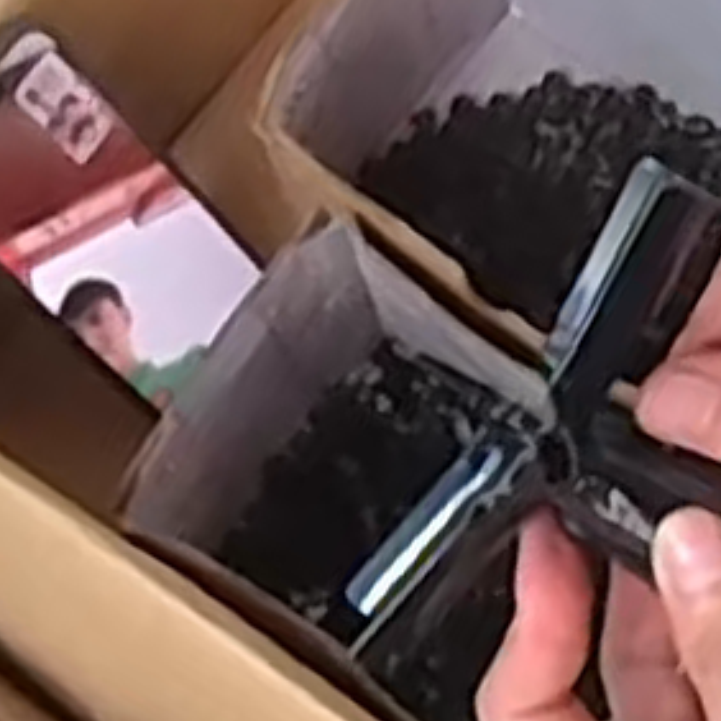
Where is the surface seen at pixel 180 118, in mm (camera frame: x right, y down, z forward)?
(-69, -93, 670)

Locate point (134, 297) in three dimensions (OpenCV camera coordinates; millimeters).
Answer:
(-79, -22, 607)

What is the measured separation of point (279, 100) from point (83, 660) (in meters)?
0.20

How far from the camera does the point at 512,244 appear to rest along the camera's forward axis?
2.083 feet

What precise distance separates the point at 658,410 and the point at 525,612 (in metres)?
0.05

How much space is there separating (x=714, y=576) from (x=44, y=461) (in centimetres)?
33.9

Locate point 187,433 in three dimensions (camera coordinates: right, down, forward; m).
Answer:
(-0.054, 0.023, 0.539)

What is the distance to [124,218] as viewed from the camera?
595 mm

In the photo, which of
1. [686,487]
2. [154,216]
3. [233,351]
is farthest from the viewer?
[154,216]

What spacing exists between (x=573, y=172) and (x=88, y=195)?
189mm

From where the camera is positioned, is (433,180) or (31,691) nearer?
(31,691)

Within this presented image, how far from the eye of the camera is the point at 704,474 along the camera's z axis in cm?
35.0

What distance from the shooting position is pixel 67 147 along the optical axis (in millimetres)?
577

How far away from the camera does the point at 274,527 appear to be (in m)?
0.61

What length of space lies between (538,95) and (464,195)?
2.27 inches

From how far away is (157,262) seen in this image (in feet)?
2.00

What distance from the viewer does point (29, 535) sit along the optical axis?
0.51 meters

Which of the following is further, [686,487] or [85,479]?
[85,479]

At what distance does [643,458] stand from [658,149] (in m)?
0.33

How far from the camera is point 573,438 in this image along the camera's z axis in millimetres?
343

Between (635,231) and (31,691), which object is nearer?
(635,231)

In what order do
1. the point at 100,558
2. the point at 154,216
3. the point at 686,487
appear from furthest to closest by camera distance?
the point at 154,216
the point at 100,558
the point at 686,487

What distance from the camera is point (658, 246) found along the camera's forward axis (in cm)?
35.5
